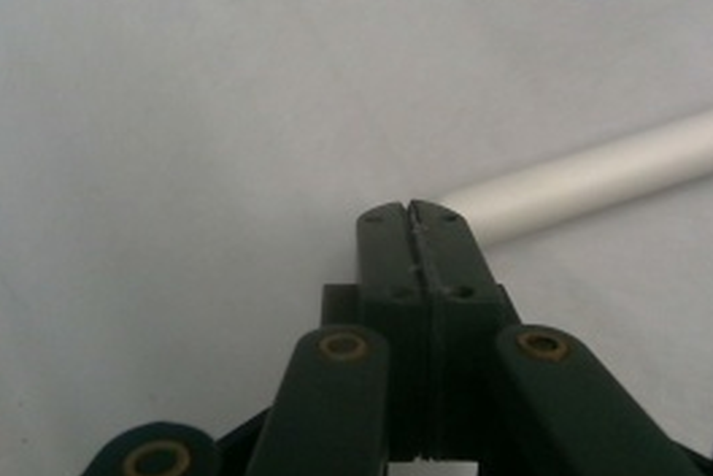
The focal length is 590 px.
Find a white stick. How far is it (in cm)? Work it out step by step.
Pixel: (533, 198)
Opposite edges: (682, 119), (699, 173)
Span in the image = √((699 − 682)² + (173 − 119)²) = 57 px
Actual span ≈ 1.3 cm
Distance from the camera = focal length × actual span ÷ span in the image = 590 × 1.3 ÷ 57 = 13.5 cm
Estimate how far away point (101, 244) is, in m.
0.134
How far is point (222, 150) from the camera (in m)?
0.137
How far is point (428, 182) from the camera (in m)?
0.131
